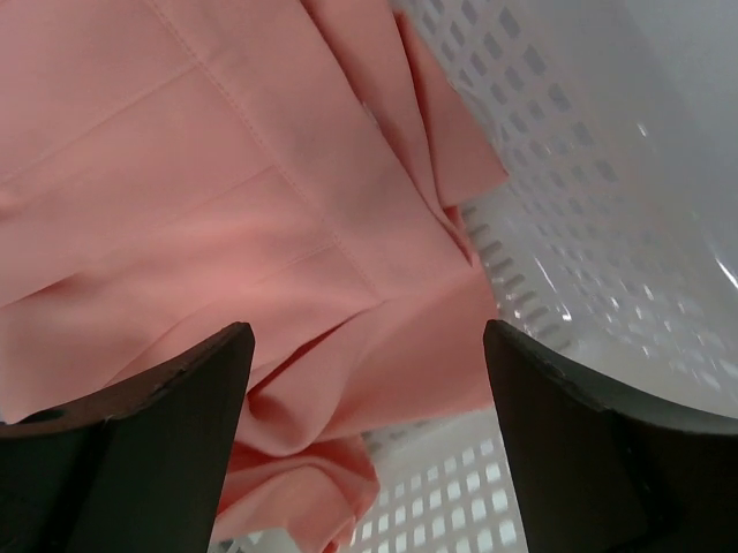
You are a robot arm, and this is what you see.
From the fingertips, the distance to the skirt at (173, 207) comes to 9.8 centimeters.
